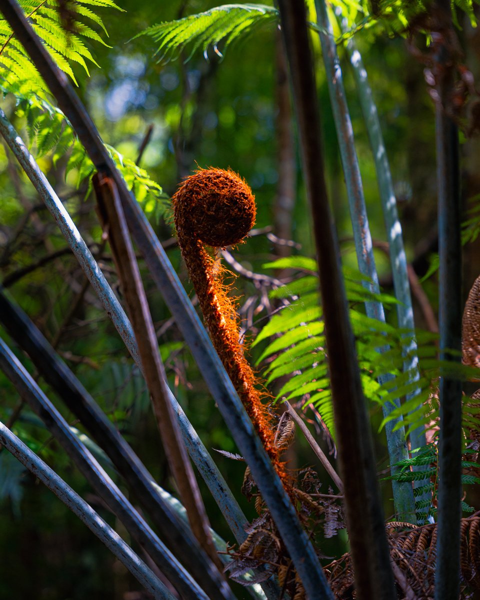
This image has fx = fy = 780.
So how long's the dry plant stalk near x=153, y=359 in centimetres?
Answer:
34.7cm.
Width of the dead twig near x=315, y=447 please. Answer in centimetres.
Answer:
0.7cm.
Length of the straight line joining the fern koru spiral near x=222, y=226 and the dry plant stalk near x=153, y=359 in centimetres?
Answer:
19.5cm.
